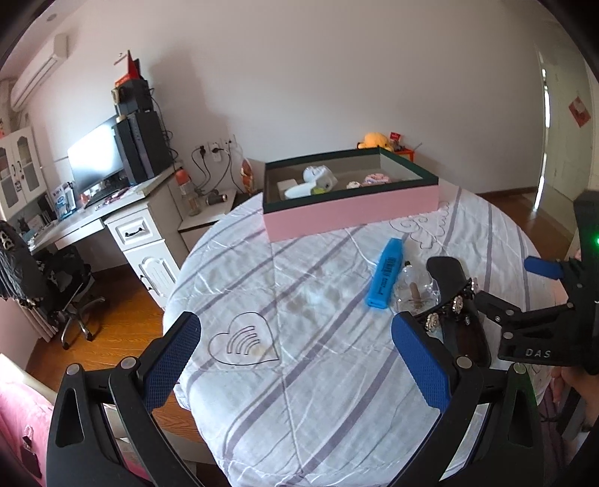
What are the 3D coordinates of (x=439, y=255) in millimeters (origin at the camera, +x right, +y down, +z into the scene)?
(178, 11, 243)

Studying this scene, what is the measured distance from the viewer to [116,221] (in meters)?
0.856

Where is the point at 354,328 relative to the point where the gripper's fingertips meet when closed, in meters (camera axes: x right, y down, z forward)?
(0.054, 0.038, 0.061)

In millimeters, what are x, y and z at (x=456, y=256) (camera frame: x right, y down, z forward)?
(201, 12, 235)

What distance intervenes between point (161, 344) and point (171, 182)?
1236 millimetres

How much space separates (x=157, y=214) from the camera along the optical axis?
926 mm

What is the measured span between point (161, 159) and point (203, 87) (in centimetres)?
49.5

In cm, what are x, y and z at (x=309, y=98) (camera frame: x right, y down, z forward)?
(9.3, -87.4, 116.2)

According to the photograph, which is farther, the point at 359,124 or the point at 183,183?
the point at 359,124

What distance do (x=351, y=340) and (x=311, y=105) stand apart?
136.1 centimetres

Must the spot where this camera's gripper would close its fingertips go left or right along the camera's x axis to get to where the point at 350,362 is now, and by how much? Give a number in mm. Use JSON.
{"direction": "right", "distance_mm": 46}

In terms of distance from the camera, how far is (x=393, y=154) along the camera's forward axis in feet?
1.427

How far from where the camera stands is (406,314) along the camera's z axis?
0.325ft

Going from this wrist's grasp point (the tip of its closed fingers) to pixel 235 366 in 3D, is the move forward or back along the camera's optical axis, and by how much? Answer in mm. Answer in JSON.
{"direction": "forward", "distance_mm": 47}

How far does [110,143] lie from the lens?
3.154ft

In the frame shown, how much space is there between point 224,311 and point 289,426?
139mm

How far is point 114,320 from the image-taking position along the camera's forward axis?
1192 millimetres

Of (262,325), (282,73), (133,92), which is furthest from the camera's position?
(282,73)

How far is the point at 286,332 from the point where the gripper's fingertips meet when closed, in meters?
0.082

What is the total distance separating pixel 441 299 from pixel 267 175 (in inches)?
15.49

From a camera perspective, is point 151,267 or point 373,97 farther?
point 373,97

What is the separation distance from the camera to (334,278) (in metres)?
0.249

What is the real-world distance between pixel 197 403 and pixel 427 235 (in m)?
0.330

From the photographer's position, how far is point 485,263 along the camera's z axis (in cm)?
20.9

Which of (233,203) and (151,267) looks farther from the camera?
(233,203)

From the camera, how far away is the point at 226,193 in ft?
4.485

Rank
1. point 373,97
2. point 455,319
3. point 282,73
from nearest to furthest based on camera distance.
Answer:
point 455,319
point 282,73
point 373,97
